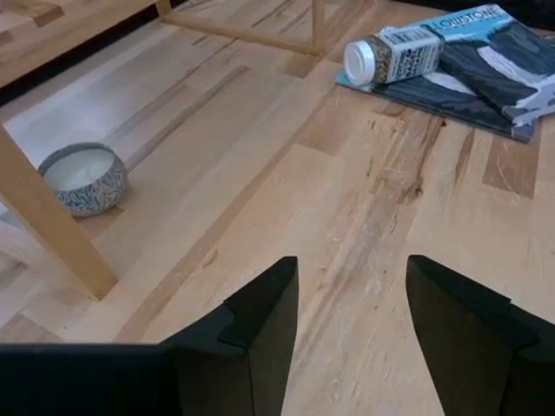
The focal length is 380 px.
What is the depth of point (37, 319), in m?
0.247
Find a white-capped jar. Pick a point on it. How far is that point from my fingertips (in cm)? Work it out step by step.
Where the fingertips would meet: at (344, 278), depth ≈ 11.0 cm
White-capped jar: at (394, 56), depth ≈ 39.3 cm
Forward = object depth - fingertip depth = 39.3 - 11.0 = 28.3 cm
Right of the fingertips ≈ 8.0 cm
Down from the fingertips ≈ -18.4 cm
Distance = sqrt(forward^2 + right^2 + down^2) = sqrt(28.3^2 + 8.0^2 + (-18.4)^2) = 34.7 cm
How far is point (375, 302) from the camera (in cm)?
25.9
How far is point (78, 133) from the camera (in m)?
0.376
